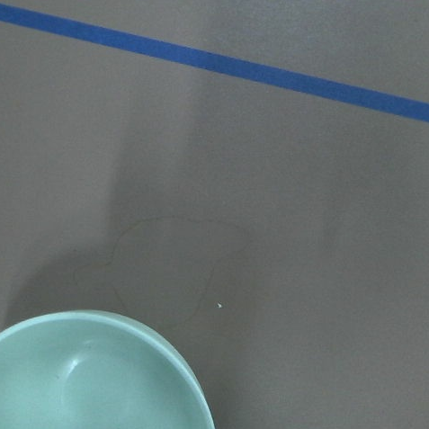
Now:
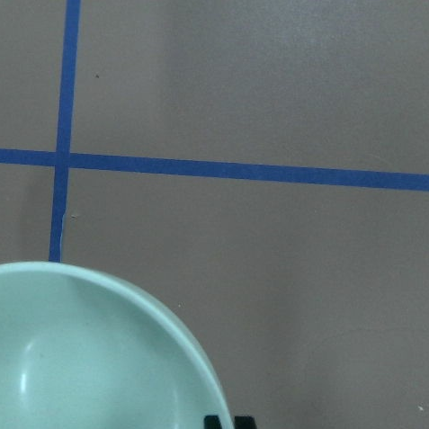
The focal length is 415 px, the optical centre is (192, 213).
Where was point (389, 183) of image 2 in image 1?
[229, 69]
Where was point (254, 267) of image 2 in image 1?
[77, 136]
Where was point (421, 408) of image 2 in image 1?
[220, 305]
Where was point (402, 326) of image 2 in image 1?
[217, 220]
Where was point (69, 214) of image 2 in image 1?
out of view
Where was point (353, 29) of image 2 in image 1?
out of view
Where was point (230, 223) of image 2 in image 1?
[61, 85]
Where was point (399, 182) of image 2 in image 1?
[239, 68]
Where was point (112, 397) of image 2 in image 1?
out of view
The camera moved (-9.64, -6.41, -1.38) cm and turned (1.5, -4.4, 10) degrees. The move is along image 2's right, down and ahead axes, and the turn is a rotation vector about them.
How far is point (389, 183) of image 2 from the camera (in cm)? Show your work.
Match in image 1: (229, 69)
Lens distortion: small
Without the rotation = (229, 69) rotated by (-1.5, 4.4, -10) degrees = (236, 73)
Disparity in x = 236 − 389 = -153 px
Pixels from centre = 236 − 192 = 44 px
Depth = (focal length × move right − pixels from centre × move ahead) ÷ disparity = (415 × (-9.64) − 44 × (-1.38)) ÷ (-153) = (-4000.6 − (-60.72)) ÷ (-153) = -3939.88 ÷ (-153) = 25.8 cm
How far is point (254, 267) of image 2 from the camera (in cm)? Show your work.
Match in image 1: (77, 136)
Lens distortion: small
Without the rotation = (77, 136) rotated by (-1.5, 4.4, -10) degrees = (101, 166)
Disparity in x = 101 − 254 = -153 px
Pixels from centre = 101 − 192 = -91 px
Depth = (focal length × move right − pixels from centre × move ahead) ÷ disparity = (415 × (-9.64) − (-91) × (-1.38)) ÷ (-153) = (-4000.6 − 125.58) ÷ (-153) = -4126.18 ÷ (-153) = 27.0 cm
